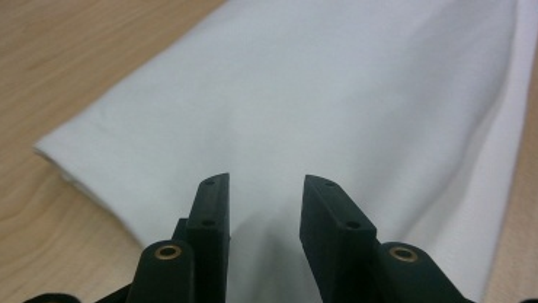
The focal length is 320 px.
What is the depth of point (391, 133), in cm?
14.5
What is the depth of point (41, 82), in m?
0.213
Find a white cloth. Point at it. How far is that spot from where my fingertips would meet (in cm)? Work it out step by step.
Where the fingertips would meet: at (264, 193), depth: about 11.2 cm
White cloth: at (362, 93), depth: about 16.7 cm
Forward = object depth - fingertip depth = 16.7 - 11.2 = 5.5 cm
Right of the fingertips: about 5.8 cm
Down from the fingertips: about -5.0 cm
Distance = sqrt(forward^2 + right^2 + down^2) = sqrt(5.5^2 + 5.8^2 + (-5.0)^2) = 9.4 cm
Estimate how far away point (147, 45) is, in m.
0.230
